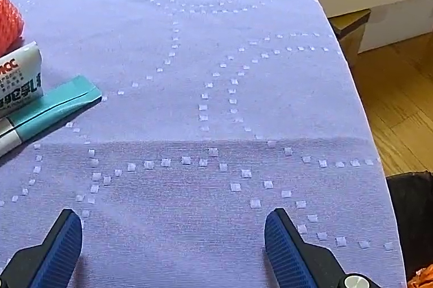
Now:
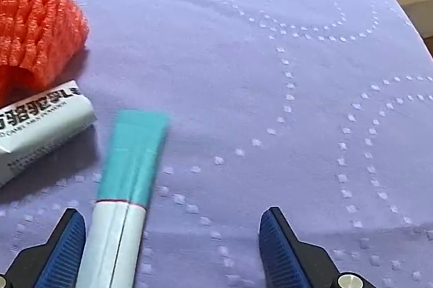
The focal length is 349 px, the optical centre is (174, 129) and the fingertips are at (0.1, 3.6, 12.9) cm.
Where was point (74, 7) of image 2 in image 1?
[9, 2]
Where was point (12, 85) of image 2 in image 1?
out of view
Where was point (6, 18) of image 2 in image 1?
out of view
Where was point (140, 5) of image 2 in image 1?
[74, 3]
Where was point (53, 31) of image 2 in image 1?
out of view
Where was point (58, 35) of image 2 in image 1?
out of view
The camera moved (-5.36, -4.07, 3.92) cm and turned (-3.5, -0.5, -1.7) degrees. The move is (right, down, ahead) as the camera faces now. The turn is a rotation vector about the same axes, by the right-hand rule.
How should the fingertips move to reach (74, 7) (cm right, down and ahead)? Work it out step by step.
Match in image 1: (9, 2)
Lens distortion: too large to triangulate
Depth ≈ 16.0 cm
Right of the camera ≈ -5.0 cm
Down from the camera ≈ -6.0 cm
Offset = (right, down, depth) − fingertips = (-5.0, -6.0, 16.0) − (0.1, 3.6, 12.9) = (-5.1, -9.6, 3.1) cm
Between the fingers? no
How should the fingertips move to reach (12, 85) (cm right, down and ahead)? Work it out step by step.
Match in image 1: out of view, so can't triangulate
Depth ≈ 15.2 cm
Right of the camera ≈ -7.7 cm
Down from the camera ≈ -2.1 cm
Offset = (right, down, depth) − fingertips = (-7.7, -2.1, 15.2) − (0.1, 3.6, 12.9) = (-7.8, -5.7, 2.3) cm
Between the fingers? no
